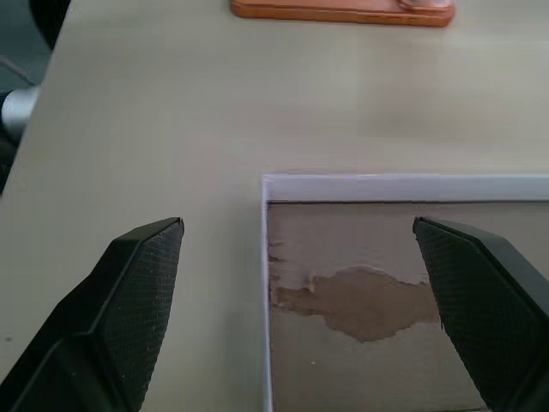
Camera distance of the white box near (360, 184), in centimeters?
16.7 centimeters.
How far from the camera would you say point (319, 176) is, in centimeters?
Estimated at 16.8 centimeters.
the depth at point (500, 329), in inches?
Close to 2.5 inches.
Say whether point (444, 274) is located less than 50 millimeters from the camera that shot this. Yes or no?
no
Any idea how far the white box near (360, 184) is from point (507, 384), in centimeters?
About 11.3 centimeters apart.
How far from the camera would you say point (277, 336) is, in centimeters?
The depth is 13.1 centimeters.
